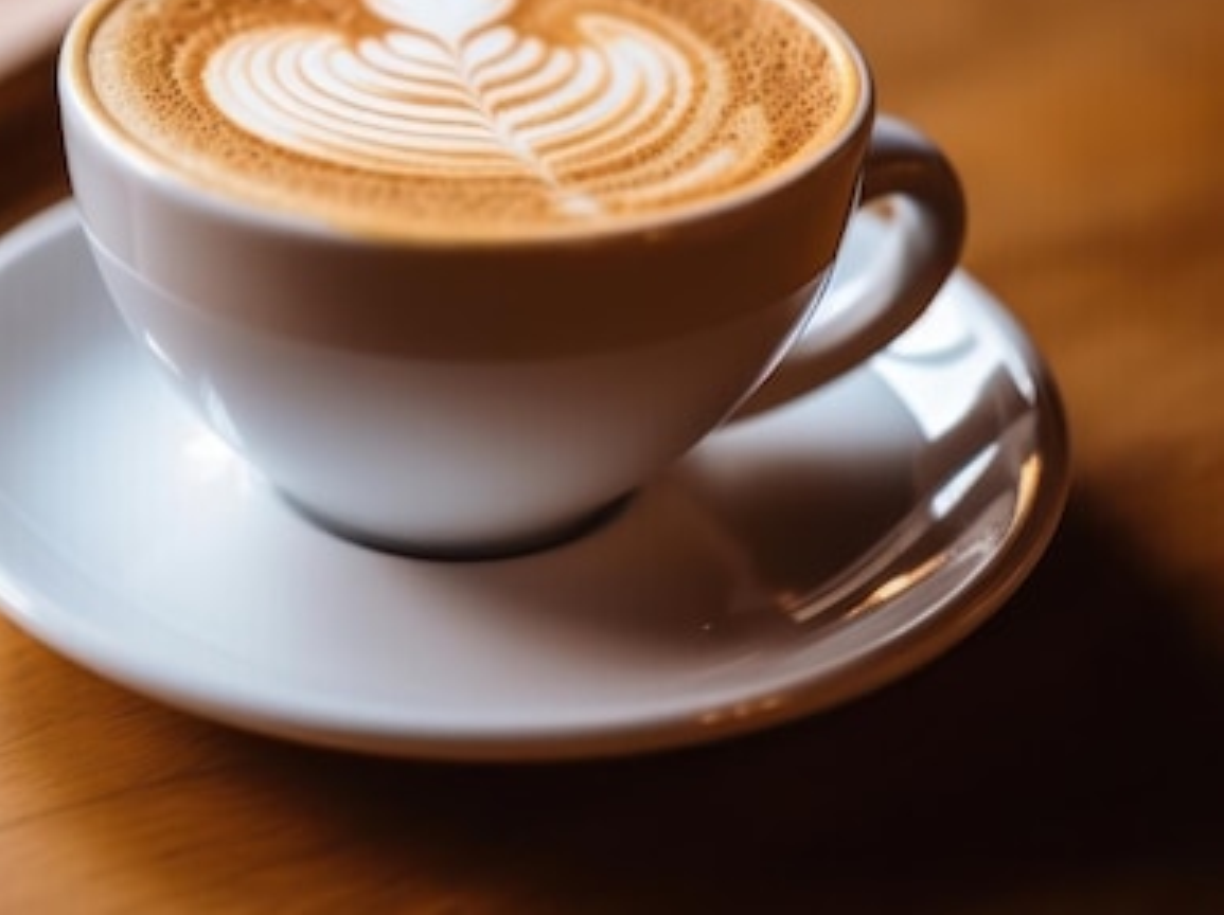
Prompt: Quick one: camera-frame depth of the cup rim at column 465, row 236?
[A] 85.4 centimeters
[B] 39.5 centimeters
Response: B

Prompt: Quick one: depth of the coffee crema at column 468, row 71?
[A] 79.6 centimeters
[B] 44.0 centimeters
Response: B

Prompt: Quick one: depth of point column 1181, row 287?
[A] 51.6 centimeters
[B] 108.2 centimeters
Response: A

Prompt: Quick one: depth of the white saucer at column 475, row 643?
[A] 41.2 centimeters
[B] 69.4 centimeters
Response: A

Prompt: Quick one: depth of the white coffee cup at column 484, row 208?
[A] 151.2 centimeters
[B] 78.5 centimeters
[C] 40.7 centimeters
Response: C

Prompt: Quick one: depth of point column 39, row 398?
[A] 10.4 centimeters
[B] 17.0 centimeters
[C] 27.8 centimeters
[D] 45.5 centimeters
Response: D

